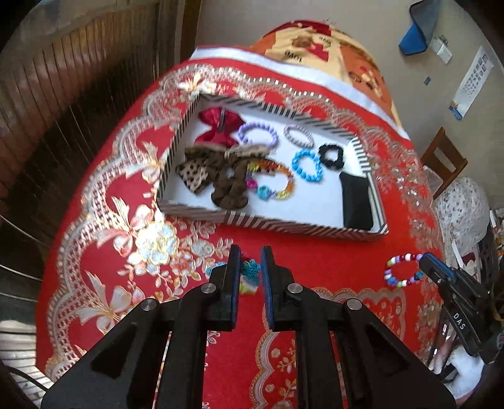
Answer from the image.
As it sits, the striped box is 3.3 cm tall.
